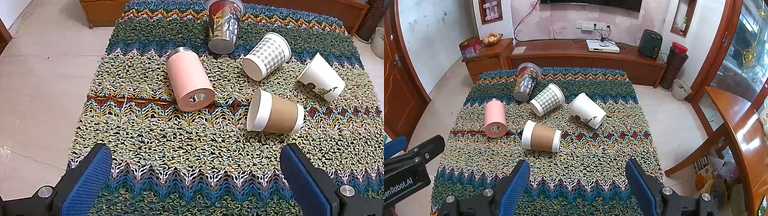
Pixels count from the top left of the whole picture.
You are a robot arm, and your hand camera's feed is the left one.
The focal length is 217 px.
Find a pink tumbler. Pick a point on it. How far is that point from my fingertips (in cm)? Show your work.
Where the fingertips would meet: at (192, 141), depth ≈ 13.1 cm
Pink tumbler: at (189, 79), depth ≈ 33.4 cm
Ahead = object depth - fingertip depth = 33.4 - 13.1 = 20.3 cm
Right of the fingertips ≈ -0.5 cm
Down from the fingertips ≈ -4.3 cm
Straight-line distance = √(ahead² + right² + down²) = √(20.3² + (-0.5)² + (-4.3)²) = 20.8 cm
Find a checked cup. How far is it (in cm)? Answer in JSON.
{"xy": [267, 56], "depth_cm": 36.6}
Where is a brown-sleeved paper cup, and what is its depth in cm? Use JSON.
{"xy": [276, 112], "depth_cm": 30.6}
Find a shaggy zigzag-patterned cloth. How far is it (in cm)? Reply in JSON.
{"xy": [193, 185], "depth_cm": 30.6}
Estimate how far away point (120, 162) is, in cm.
31.9
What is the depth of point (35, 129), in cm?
107.8
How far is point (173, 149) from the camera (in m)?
0.335
